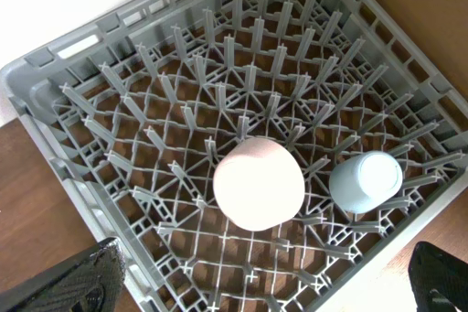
Input: If a spotlight crossed the photo starting at the left edge, would it light the cup before or after lighting the centre?
Output: after
Input: If the cup were pushed to the left in the image, would it end up nearer the photo's centre?
Output: yes
